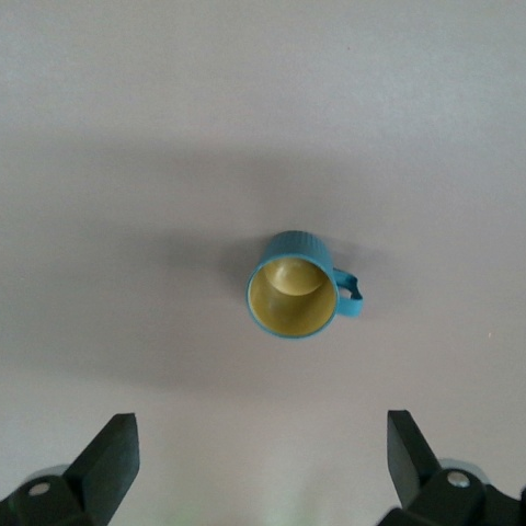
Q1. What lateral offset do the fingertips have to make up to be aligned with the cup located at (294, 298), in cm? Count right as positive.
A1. +1.7

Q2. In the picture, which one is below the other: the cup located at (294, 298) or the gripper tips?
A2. the gripper tips

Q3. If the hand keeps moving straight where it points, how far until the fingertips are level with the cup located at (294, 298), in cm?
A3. 29.8

